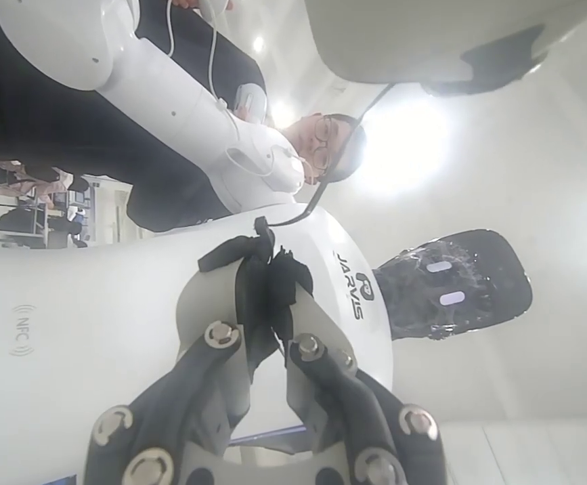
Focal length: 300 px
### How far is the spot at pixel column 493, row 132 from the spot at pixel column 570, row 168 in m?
0.88 m

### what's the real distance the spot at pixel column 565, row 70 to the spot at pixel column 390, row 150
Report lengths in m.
1.88 m

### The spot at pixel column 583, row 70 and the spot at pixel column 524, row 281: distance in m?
4.58 m

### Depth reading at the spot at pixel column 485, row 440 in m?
4.09 m

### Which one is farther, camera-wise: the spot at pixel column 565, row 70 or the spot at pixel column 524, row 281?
the spot at pixel column 565, row 70

